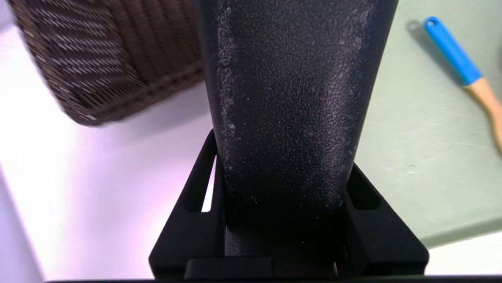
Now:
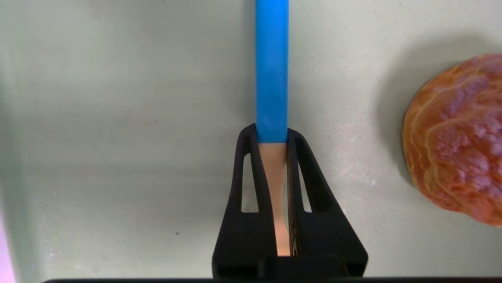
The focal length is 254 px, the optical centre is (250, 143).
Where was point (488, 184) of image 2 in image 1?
out of view
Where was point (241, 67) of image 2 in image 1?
[425, 73]
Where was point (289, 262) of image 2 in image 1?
on the gripper
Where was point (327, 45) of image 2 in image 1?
[466, 48]
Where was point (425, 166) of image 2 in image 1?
out of view
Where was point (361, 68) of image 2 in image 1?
[489, 52]
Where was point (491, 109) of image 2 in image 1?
out of view
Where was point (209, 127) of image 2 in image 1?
[417, 106]
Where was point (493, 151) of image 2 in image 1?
out of view
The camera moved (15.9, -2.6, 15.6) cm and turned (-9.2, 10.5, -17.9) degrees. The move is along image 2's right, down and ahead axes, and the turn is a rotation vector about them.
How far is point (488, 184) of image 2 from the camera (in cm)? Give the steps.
Same point in image 1: out of view, so can't triangulate
Depth ~ 8.6 cm
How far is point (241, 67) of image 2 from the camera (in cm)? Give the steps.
Same point in image 1: (425, 73)
Lens distortion: small
Without the rotation = (425, 73) rotated by (9.2, -10.5, 17.9) degrees = (387, 85)
Parallax in x = 387 - 241 = 146 px
Pixels from centre = 387 - 250 = 137 px
Depth = (focal length * move right - pixels from centre * move ahead) / parallax = (254 * 15.9 - 137 * 15.6) / 146 = (4038.6 - 2137.2) / 146 = 1901.4 / 146 = 13.0 cm
